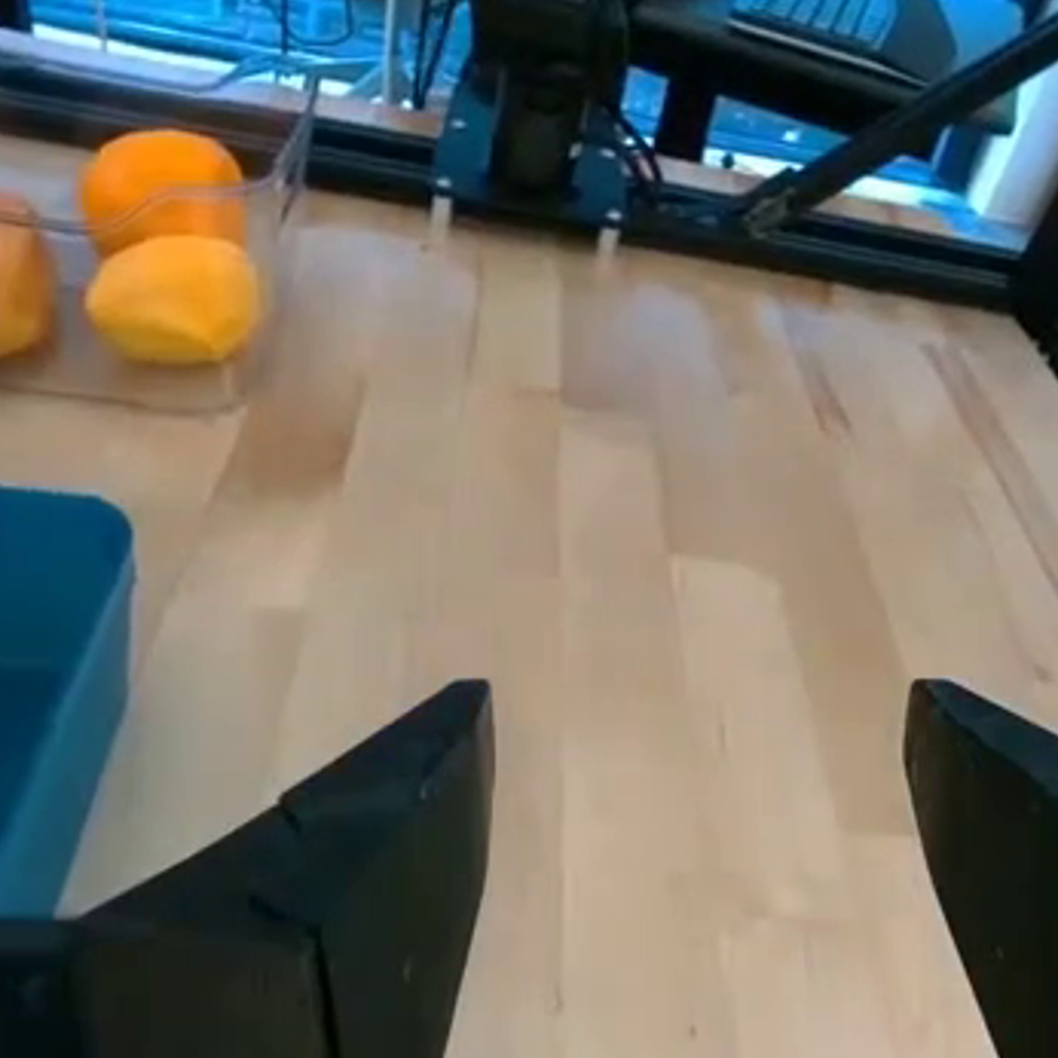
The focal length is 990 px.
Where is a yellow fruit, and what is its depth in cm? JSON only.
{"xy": [178, 310], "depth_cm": 42.7}
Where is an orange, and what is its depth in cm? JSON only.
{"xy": [151, 163], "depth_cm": 45.6}
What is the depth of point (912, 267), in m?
0.70
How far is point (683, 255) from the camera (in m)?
0.67
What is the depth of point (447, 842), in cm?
8.6
